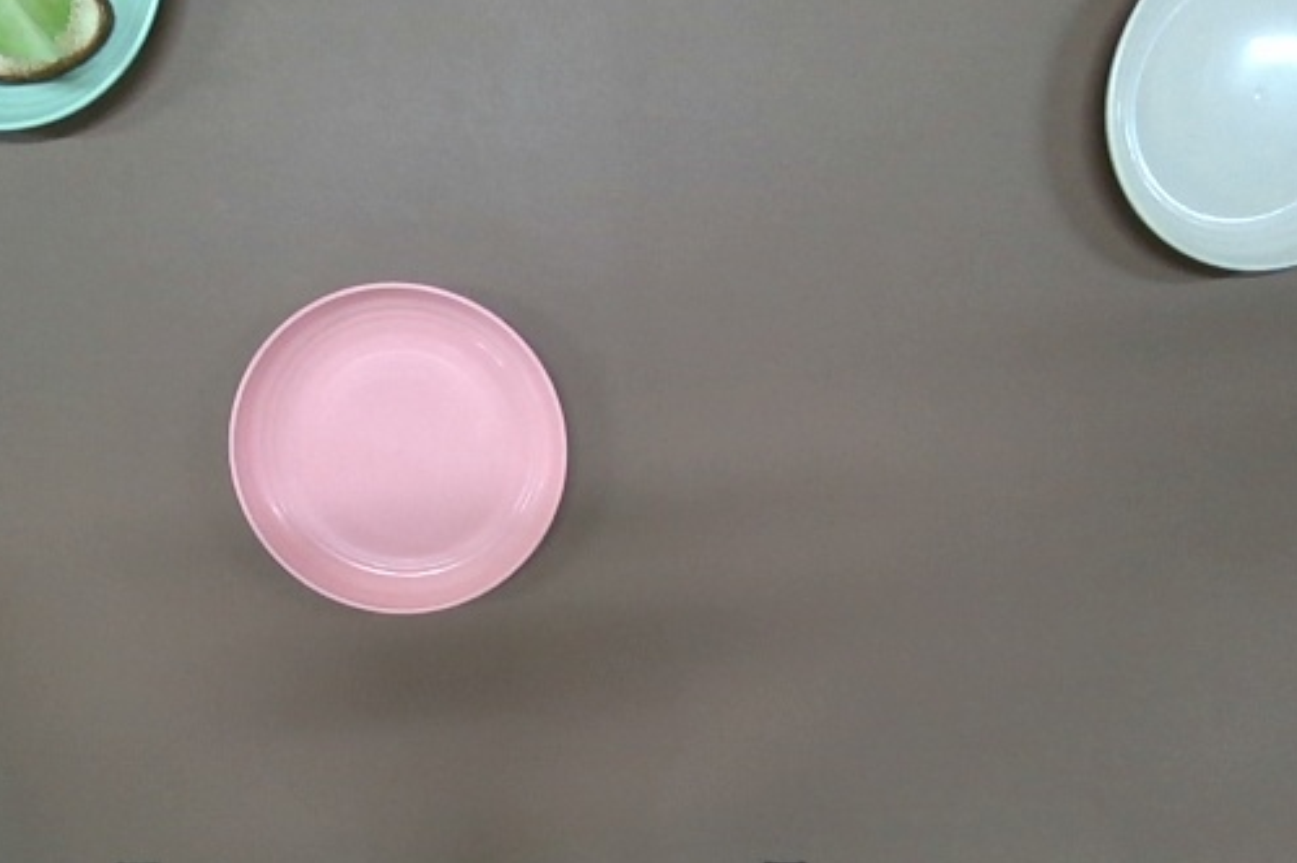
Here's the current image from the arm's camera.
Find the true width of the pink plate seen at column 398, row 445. Just about 19.9 cm.
